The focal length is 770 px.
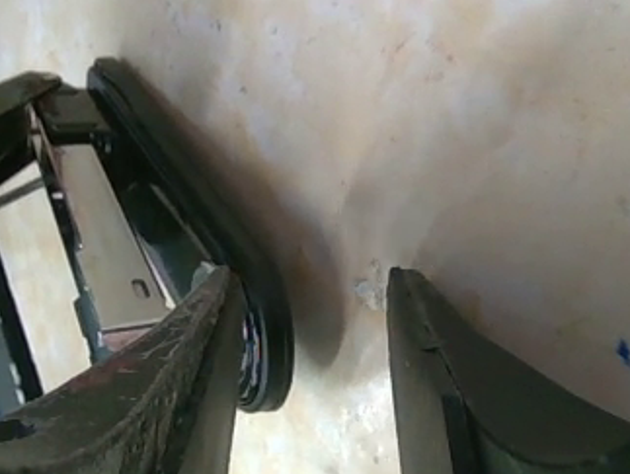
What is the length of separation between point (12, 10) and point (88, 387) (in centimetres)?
35.8

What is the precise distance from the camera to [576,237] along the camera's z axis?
119 mm

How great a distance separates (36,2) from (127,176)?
0.172m

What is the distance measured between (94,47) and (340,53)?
163 mm

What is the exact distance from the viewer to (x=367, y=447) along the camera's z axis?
0.574 ft

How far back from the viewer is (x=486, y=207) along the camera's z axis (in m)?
0.134

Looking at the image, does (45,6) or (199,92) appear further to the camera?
(45,6)

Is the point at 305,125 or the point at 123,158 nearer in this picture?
the point at 305,125

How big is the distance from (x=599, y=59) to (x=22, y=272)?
0.390 meters

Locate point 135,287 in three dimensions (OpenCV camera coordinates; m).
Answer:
(-0.042, 0.012, 0.182)

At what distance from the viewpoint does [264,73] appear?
0.629ft

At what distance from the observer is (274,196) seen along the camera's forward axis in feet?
0.639

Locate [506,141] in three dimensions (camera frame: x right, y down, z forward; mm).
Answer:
(33, -16, 129)

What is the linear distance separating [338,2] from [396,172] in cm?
4.0

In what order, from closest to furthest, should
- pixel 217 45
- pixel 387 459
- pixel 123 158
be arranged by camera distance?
1. pixel 387 459
2. pixel 217 45
3. pixel 123 158

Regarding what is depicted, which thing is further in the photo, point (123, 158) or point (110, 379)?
point (123, 158)

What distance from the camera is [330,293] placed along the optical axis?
0.179 m

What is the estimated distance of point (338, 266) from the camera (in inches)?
6.90

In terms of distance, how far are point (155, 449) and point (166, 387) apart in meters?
0.024

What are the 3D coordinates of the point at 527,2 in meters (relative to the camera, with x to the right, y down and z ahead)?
(0.035, -0.038, 0.120)

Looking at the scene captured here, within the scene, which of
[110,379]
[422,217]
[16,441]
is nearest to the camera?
[16,441]

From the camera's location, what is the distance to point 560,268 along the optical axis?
12.3 centimetres

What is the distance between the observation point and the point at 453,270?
0.144m
